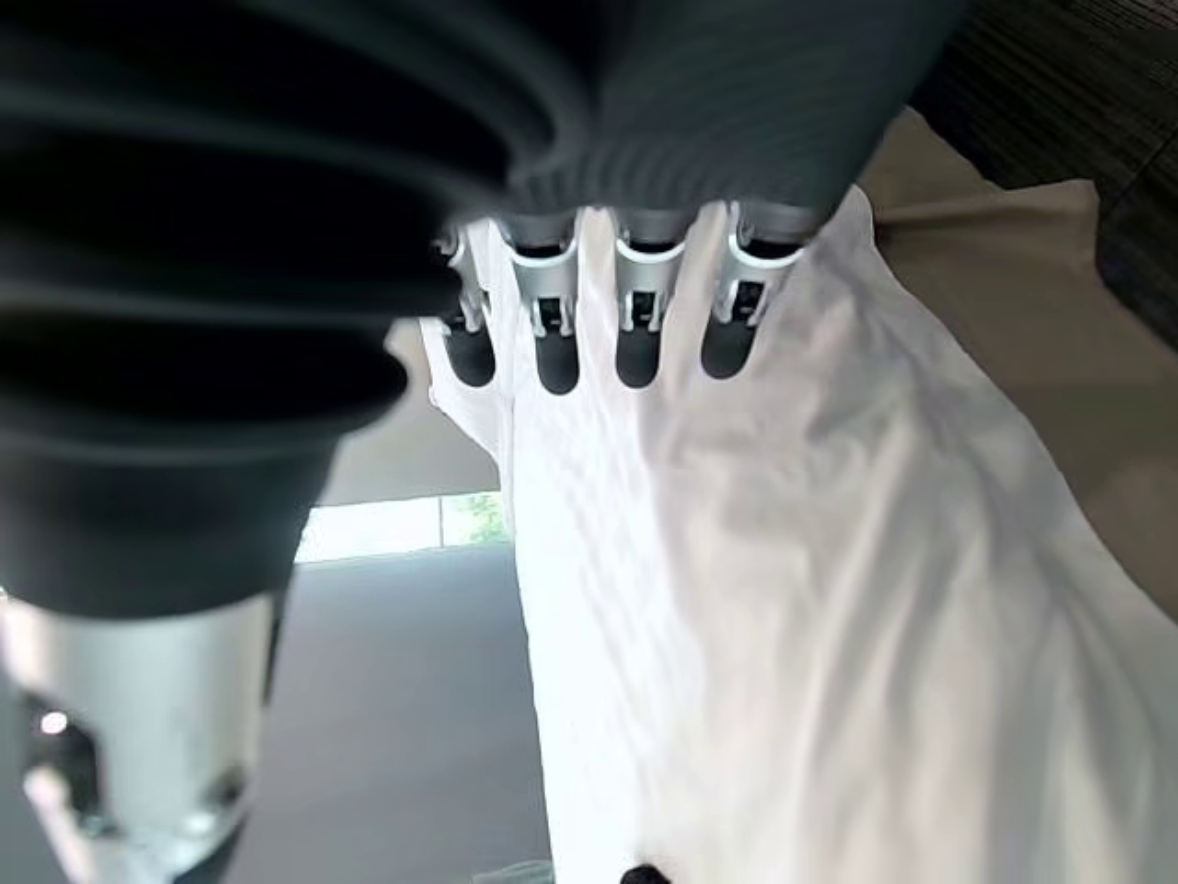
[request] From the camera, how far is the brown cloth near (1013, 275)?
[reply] 0.381m
